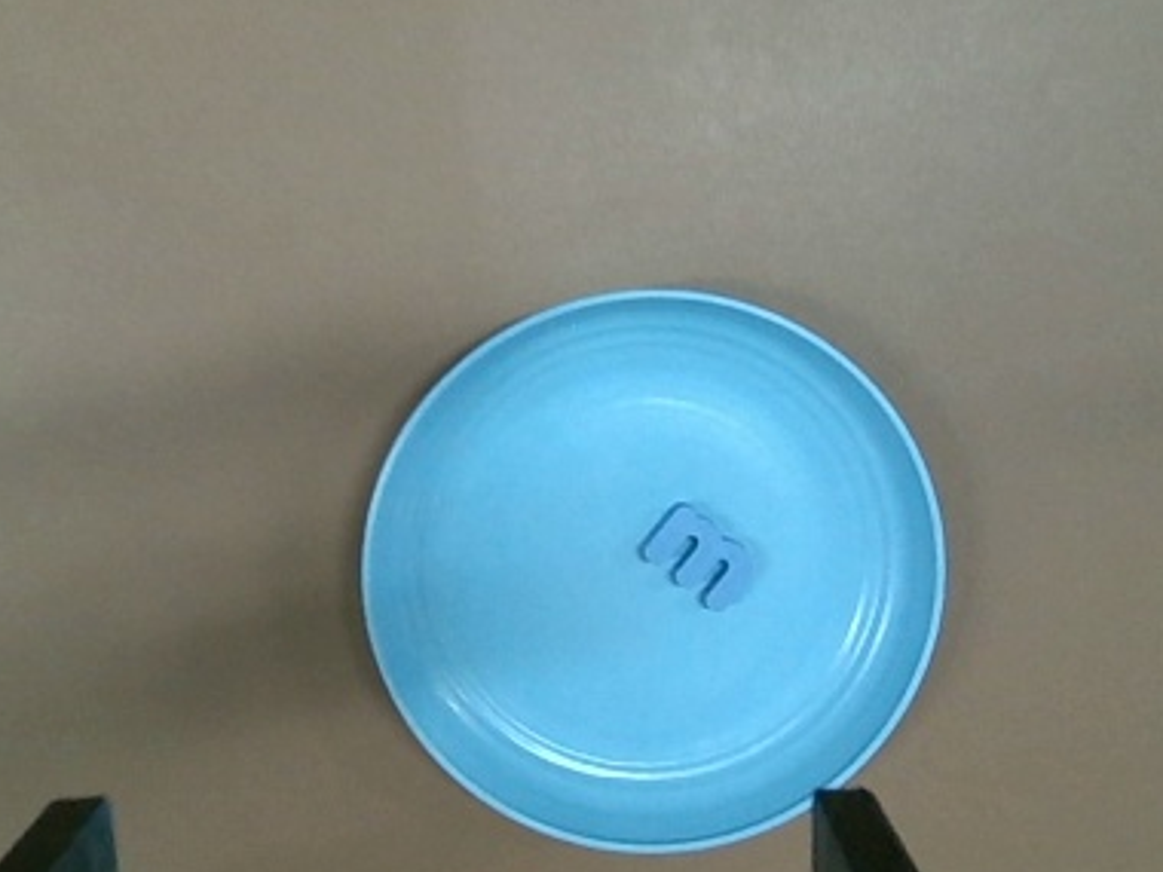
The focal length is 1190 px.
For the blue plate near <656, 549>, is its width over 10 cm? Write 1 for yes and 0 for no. 1
